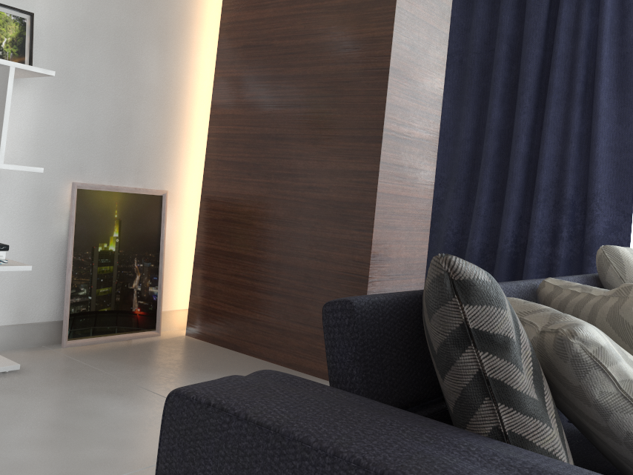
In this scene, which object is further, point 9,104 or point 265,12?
point 265,12

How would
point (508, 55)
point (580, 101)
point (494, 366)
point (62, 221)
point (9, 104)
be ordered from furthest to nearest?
point (508, 55) → point (580, 101) → point (62, 221) → point (9, 104) → point (494, 366)

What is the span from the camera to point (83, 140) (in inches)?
113

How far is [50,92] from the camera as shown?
2.72 m

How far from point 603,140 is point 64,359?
2939 millimetres

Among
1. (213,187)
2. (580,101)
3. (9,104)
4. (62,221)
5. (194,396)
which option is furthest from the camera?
(580,101)

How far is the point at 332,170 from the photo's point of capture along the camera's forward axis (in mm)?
2741

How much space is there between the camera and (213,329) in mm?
3170

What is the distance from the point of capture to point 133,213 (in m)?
3.10

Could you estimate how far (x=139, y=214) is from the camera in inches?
123

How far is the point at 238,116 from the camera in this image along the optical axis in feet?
10.2

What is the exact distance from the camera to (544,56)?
12.6 feet

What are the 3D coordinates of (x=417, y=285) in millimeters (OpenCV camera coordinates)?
(450, 213, 2927)

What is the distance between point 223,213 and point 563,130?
6.71 feet

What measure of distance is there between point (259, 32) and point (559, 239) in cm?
207

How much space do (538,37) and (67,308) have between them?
2.97m

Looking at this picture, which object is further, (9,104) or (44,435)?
(9,104)

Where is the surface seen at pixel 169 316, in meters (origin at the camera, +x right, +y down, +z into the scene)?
(-0.73, 0.39, 3.35)

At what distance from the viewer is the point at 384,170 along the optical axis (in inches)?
103

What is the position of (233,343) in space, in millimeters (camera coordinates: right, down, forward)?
(-378, 483, 3085)

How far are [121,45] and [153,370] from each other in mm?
1438

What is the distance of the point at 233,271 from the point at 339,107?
36.6 inches

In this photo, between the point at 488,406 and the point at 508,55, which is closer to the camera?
the point at 488,406
